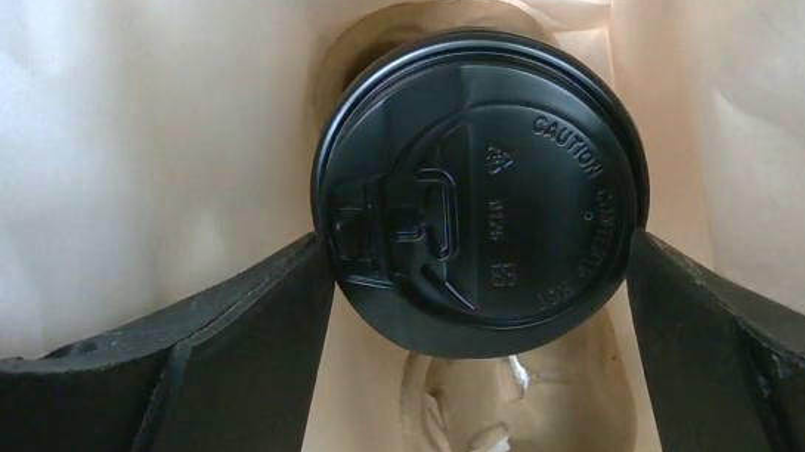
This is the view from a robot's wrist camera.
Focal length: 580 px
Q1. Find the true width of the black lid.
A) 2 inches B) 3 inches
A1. B)

